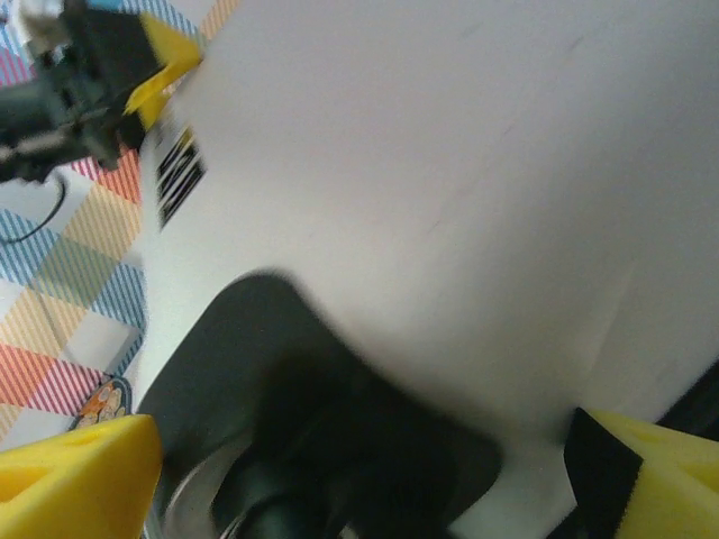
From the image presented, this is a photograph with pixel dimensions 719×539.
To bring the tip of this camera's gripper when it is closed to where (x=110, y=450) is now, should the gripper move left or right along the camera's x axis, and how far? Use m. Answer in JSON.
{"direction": "left", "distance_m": 0.045}

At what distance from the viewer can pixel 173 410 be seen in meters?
0.097

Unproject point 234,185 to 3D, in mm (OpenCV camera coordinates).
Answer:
(-40, -29, 149)

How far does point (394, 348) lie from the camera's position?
8.6 cm

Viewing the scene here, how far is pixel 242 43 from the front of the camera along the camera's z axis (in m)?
0.247

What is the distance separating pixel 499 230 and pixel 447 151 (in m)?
0.022

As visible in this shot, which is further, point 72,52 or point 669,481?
point 72,52

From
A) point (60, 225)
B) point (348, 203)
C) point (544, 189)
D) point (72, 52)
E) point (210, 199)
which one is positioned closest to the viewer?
point (544, 189)

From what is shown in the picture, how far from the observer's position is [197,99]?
25.0cm

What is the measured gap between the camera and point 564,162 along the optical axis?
8.3 centimetres

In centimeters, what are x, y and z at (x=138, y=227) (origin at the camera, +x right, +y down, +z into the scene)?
(-32.8, -6.7, 66.8)

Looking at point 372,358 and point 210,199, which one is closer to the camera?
point 372,358

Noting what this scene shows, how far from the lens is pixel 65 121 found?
268 mm

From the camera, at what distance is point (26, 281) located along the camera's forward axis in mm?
606

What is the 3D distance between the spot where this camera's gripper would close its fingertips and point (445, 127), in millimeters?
70

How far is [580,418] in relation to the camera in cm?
8.7

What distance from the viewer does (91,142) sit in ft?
0.960

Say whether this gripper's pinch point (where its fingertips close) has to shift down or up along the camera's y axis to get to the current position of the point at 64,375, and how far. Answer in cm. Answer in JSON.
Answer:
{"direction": "down", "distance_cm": 12.6}

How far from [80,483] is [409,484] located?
0.188ft

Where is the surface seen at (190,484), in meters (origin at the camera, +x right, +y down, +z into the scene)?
(-0.034, 0.044, 0.091)

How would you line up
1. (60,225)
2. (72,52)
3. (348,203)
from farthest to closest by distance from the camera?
(60,225) → (72,52) → (348,203)

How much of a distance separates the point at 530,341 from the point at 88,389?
78.8 cm

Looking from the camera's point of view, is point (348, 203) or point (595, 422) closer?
point (595, 422)

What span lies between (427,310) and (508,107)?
45mm

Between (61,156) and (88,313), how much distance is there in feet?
1.444

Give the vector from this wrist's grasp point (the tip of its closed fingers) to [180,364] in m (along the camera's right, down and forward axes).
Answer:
(-0.041, -0.014, 0.007)
